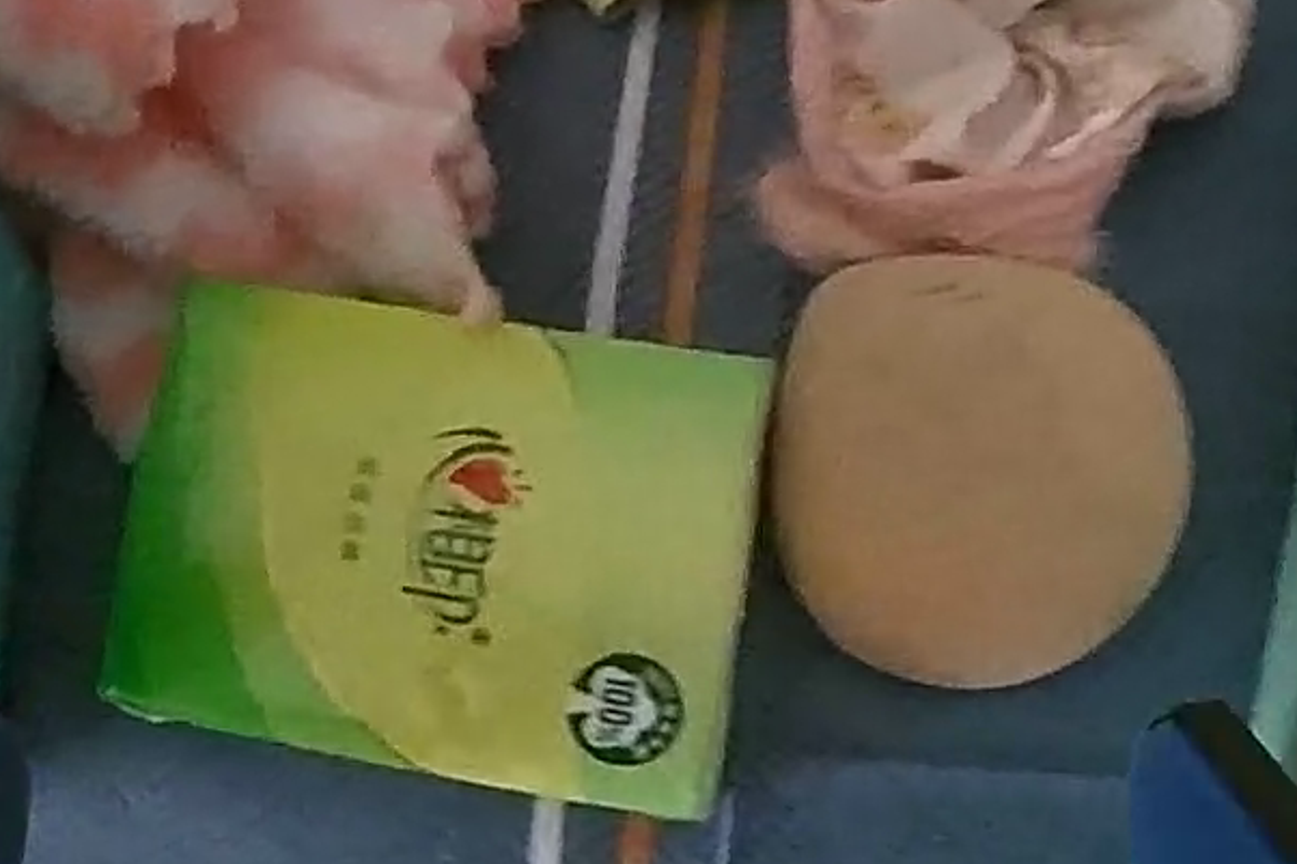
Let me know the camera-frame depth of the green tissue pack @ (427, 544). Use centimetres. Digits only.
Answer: 12.7
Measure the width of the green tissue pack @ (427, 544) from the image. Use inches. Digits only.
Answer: 1.7
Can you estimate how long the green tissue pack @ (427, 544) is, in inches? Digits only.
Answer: 2.5
